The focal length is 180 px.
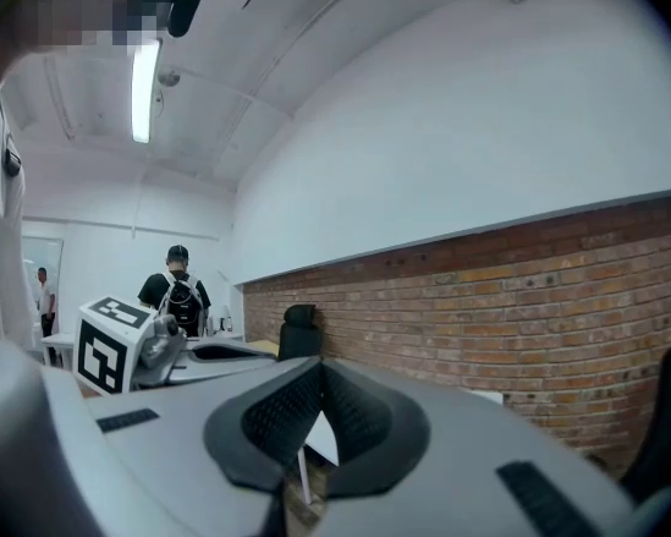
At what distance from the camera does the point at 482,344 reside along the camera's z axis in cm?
61.5

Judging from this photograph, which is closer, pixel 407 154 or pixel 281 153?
pixel 407 154

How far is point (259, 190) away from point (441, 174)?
1856mm

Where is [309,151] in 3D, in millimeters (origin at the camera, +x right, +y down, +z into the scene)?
(-197, -914, 1289)

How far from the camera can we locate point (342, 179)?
103.3 centimetres

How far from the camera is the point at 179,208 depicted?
1.996 m

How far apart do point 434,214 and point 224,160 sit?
2634 mm

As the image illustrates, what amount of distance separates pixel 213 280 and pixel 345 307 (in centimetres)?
199.9

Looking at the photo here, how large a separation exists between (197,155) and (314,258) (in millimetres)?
2292

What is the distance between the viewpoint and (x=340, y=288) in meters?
1.181

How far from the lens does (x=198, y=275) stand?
2.074 m

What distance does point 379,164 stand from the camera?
866 millimetres

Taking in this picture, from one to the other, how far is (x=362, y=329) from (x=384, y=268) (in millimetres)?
377

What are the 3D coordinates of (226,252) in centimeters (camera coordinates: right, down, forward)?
(-153.9, -22.8, 238.3)

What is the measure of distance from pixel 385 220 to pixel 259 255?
1.322 metres

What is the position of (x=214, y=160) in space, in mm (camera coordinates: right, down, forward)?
(-1621, -1455, 2010)

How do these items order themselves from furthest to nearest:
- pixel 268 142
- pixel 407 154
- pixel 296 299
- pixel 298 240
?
pixel 268 142 > pixel 296 299 > pixel 298 240 > pixel 407 154

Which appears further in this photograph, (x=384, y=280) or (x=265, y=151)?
(x=265, y=151)

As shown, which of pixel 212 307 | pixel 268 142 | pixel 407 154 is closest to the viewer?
pixel 407 154

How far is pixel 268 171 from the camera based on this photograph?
5.854ft

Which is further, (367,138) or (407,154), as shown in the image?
(367,138)

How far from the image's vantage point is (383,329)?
0.946 meters

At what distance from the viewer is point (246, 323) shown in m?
2.244
